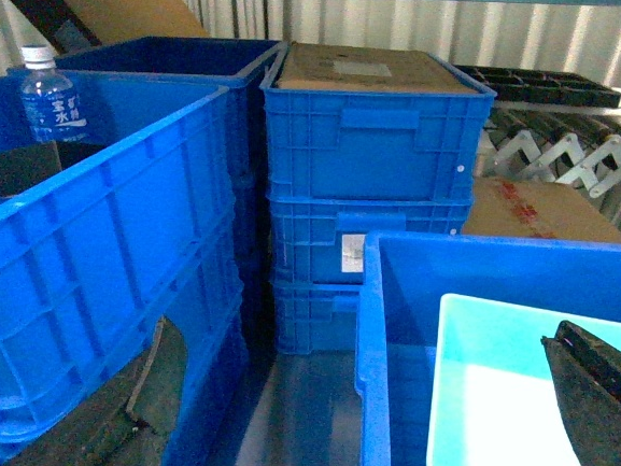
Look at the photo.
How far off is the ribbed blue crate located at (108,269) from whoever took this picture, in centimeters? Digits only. 37
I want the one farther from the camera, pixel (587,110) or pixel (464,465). pixel (587,110)
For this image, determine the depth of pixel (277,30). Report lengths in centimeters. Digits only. 152
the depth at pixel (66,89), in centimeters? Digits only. 56
